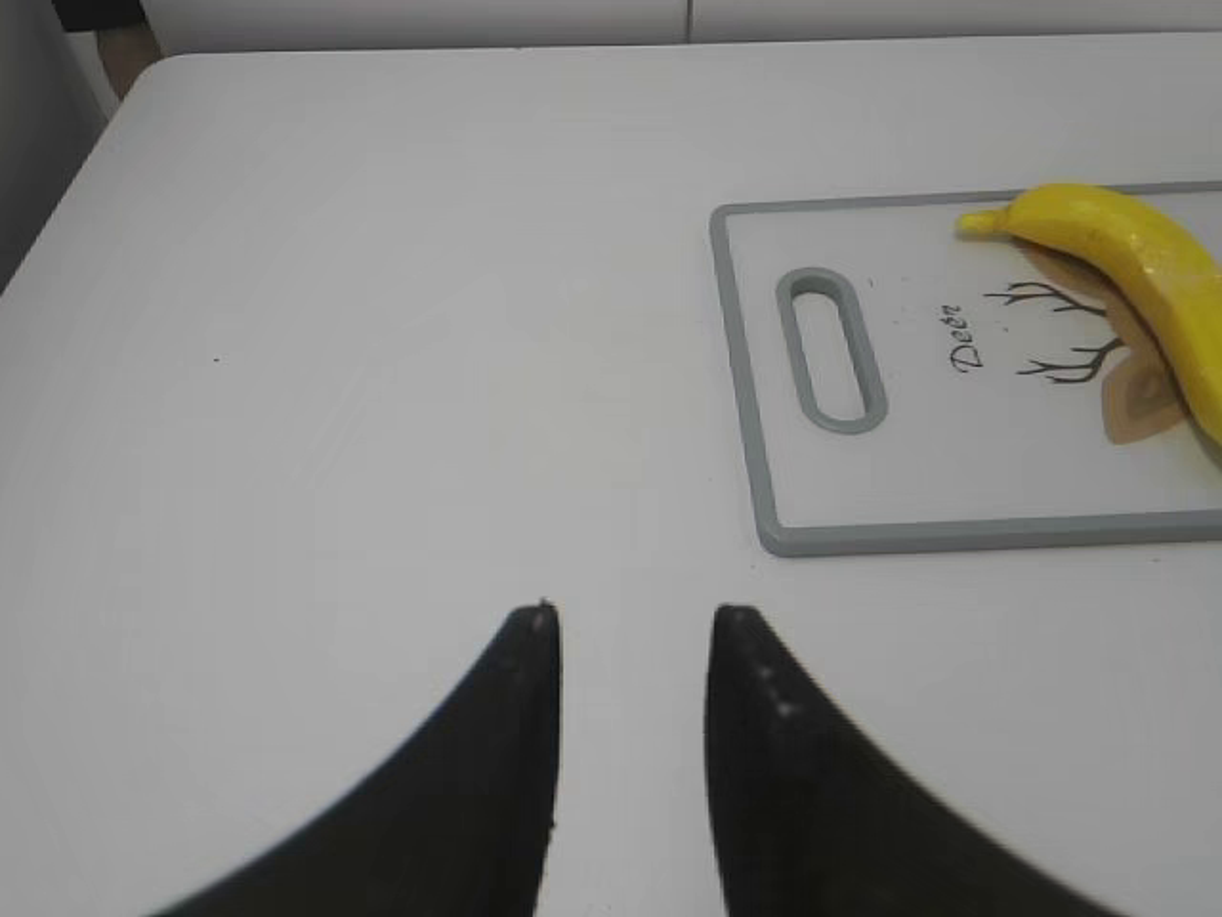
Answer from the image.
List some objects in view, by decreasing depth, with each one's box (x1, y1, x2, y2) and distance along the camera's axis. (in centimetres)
white cutting board: [712, 185, 1222, 548], 43.6 cm
yellow banana: [957, 183, 1222, 443], 43.5 cm

